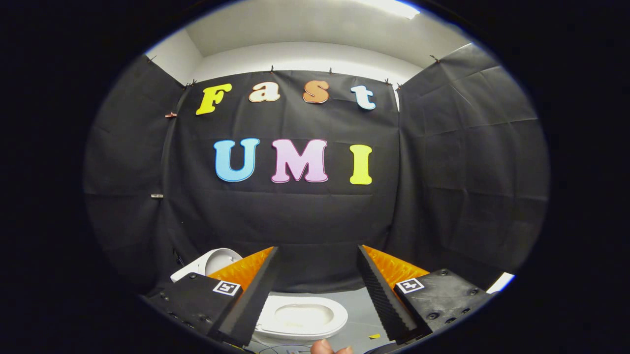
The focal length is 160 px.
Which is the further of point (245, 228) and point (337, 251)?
point (337, 251)

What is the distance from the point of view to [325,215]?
1.00 metres

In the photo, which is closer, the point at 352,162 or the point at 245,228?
the point at 245,228

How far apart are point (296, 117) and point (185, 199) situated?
40.72 inches

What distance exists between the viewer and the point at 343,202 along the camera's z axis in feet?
3.39

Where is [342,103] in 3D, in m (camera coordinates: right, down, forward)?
(0.173, -0.690, 1.066)

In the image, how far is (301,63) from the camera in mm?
1033

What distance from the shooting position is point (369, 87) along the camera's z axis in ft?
3.64

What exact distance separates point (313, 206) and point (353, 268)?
2.169 feet

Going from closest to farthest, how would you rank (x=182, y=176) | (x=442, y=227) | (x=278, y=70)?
(x=442, y=227)
(x=182, y=176)
(x=278, y=70)

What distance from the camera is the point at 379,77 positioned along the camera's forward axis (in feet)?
3.76

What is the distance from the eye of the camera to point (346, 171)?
1048 mm

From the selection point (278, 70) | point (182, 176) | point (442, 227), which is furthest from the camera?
point (278, 70)

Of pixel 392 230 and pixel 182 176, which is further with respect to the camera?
pixel 392 230

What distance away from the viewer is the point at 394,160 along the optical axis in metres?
1.11

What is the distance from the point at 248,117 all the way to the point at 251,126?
94mm

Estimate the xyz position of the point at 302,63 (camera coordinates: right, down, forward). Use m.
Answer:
(-0.150, -1.228, 1.034)

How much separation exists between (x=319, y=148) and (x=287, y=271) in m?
1.00

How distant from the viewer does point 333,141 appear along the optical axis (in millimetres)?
1046

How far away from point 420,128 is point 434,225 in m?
0.77

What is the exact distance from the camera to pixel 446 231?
67.4cm

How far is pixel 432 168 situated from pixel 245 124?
50.22 inches

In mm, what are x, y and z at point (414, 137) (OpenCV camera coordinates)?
(698, -389, 996)
